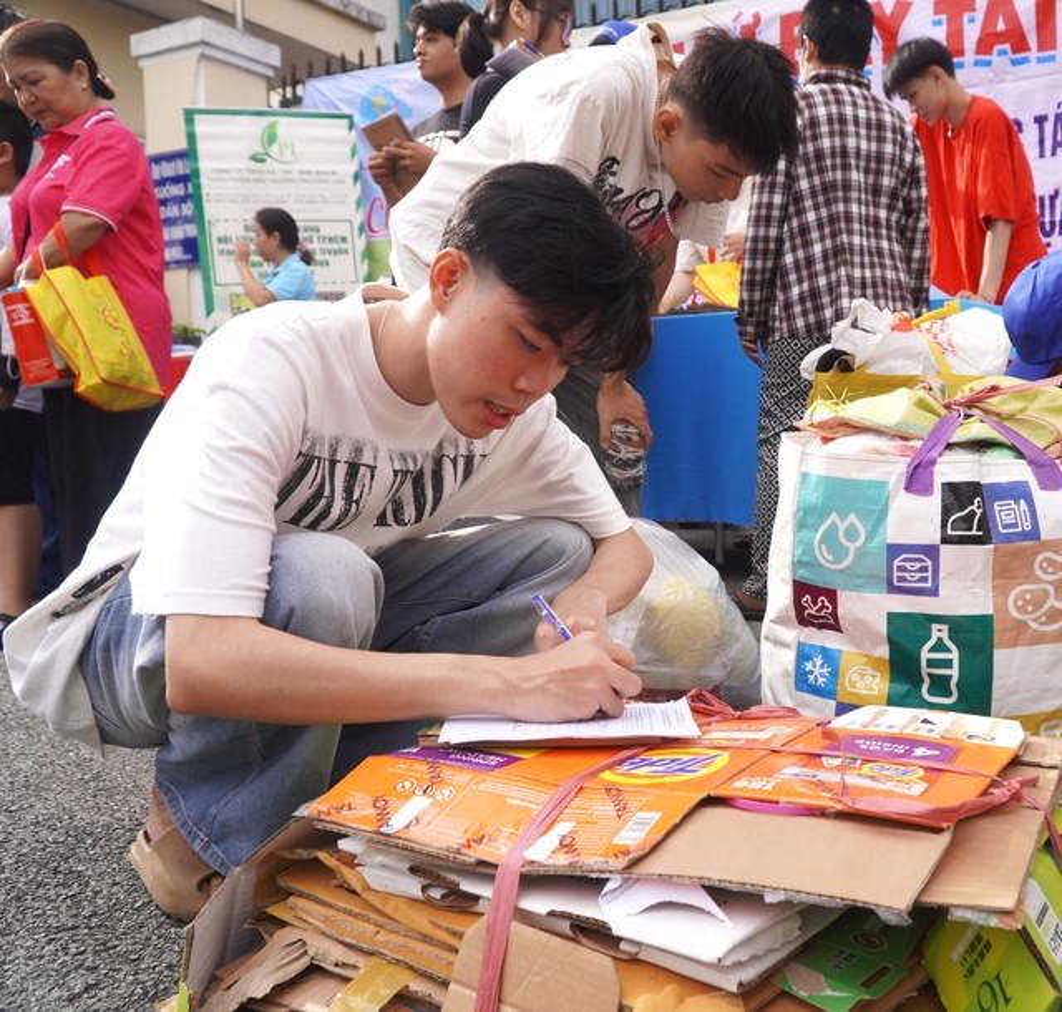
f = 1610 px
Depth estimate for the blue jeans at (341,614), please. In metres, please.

About 1.688 metres.

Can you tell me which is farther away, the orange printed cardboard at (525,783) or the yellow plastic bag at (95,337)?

Looks like the yellow plastic bag.

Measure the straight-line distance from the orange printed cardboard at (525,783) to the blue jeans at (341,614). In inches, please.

Roughly 12.4 inches.

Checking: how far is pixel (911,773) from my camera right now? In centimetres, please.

143.6 centimetres.

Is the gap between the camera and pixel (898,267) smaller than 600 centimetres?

yep

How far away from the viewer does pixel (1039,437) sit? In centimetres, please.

Estimated at 195.2 centimetres.

